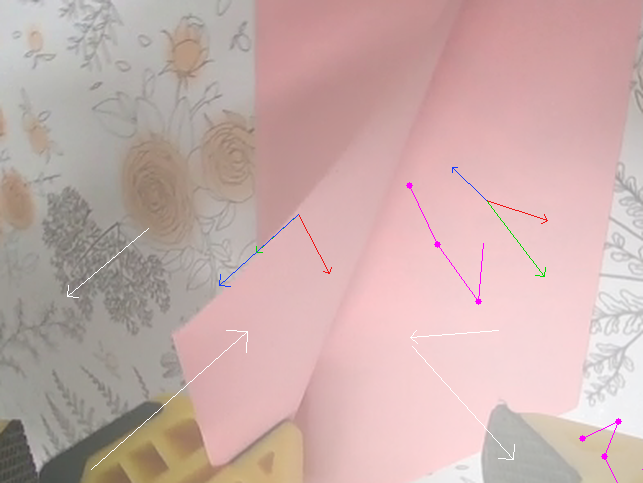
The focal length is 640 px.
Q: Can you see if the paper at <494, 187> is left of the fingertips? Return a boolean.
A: false
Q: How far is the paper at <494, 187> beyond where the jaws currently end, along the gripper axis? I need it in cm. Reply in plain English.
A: Estimated 7cm.
